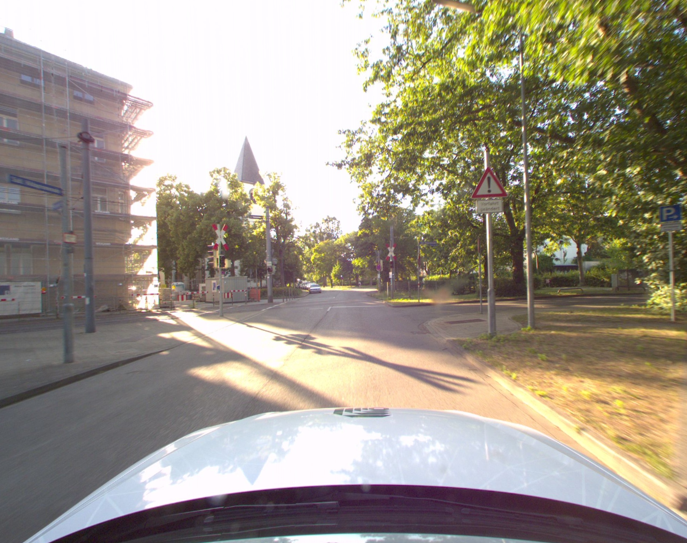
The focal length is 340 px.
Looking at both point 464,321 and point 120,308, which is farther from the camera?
point 120,308

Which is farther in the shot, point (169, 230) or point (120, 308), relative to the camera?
point (169, 230)

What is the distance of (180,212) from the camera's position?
152 feet

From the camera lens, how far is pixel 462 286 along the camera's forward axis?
26.5 meters

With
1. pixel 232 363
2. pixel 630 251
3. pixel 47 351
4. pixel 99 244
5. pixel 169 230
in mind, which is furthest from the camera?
pixel 169 230

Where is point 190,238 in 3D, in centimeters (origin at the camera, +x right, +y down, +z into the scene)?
(-1953, -421, 4467)

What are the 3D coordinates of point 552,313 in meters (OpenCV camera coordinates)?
(7.32, 1.44, 11.51)

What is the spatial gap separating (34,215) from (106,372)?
20.9 metres

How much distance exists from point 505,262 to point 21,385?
22.5m

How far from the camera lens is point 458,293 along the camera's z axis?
1034 inches

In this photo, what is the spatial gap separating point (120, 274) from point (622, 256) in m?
28.2

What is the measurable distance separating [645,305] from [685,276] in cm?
315

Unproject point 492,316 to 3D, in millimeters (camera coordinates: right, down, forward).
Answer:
(5405, 1592, 11996)

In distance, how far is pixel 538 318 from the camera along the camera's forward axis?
34.3 feet

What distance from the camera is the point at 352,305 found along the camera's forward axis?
21.7 metres

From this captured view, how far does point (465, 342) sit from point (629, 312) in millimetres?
7138

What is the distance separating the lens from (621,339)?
6.71 metres

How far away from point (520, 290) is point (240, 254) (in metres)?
32.9

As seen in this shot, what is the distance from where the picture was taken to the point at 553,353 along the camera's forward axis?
595 cm

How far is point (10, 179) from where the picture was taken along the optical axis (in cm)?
629

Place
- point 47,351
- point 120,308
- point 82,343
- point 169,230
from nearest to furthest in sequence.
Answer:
point 47,351 → point 82,343 → point 120,308 → point 169,230

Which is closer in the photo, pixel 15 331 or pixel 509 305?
pixel 15 331

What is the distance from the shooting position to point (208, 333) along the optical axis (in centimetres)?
1140
